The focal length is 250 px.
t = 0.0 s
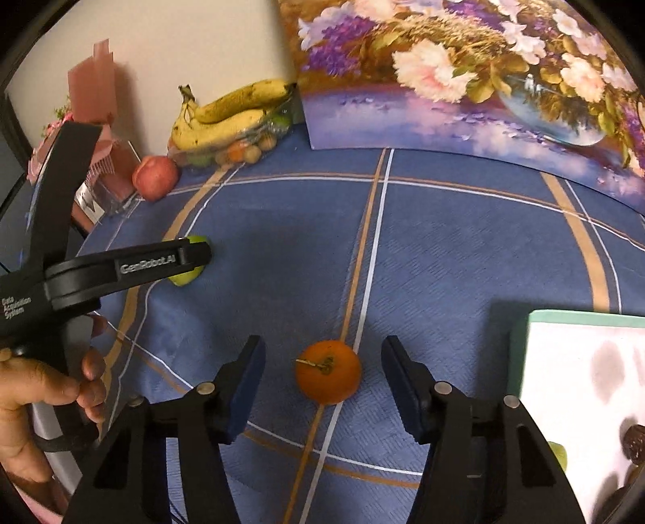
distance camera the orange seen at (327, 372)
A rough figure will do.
About 12 cm from the camera.
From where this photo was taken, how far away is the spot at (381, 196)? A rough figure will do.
It's roughly 21 cm from the lens.
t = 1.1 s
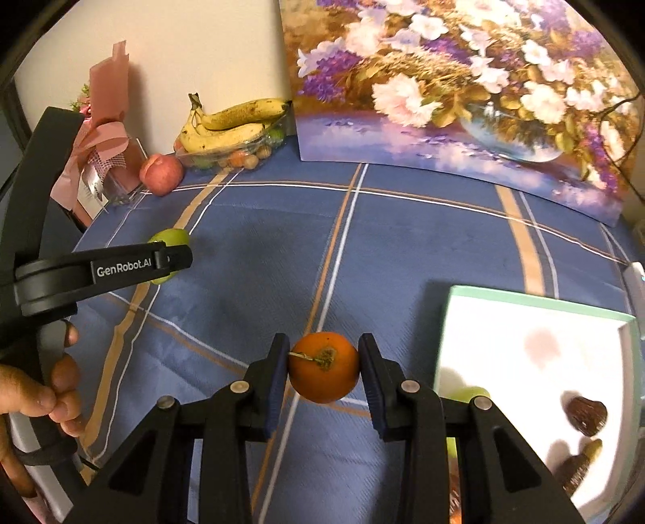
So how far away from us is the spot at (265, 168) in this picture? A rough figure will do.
It's about 35 cm away.
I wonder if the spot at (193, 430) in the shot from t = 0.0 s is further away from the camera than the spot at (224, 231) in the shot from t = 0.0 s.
No
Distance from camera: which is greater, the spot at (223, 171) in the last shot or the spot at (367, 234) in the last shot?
It would be the spot at (223, 171) in the last shot.
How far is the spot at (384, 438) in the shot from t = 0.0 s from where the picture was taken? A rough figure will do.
Close to 11 cm.
